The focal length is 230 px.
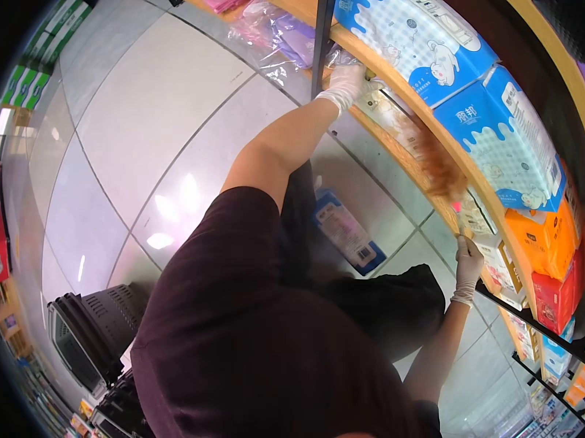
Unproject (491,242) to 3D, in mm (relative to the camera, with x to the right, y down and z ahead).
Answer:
(592, 68, 477)

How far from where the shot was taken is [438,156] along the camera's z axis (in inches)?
14.57

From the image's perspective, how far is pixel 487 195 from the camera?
1.052 feet

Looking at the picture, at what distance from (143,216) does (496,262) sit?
4.220ft

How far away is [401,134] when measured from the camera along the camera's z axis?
0.505 m

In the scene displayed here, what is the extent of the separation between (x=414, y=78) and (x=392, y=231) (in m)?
0.536

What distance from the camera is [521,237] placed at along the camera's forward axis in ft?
1.002

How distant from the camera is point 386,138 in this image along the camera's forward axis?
562mm

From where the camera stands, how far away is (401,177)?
693 millimetres

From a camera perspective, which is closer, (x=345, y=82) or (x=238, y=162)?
(x=238, y=162)

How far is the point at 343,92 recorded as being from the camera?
1.208ft

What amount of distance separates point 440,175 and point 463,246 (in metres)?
0.163

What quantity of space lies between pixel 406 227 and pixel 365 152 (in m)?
0.299

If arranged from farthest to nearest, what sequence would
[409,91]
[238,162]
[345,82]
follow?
1. [345,82]
2. [409,91]
3. [238,162]

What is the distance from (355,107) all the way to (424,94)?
0.277 m

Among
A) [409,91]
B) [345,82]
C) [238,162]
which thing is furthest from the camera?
[345,82]

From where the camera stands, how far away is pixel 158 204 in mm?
737

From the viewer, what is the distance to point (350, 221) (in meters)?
0.578

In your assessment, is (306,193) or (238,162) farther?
(306,193)

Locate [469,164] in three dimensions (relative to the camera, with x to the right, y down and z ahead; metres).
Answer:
(0.329, -0.107, 0.317)

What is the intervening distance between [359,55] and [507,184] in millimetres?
360

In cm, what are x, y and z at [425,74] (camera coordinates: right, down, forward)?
(19.9, -23.1, 25.1)
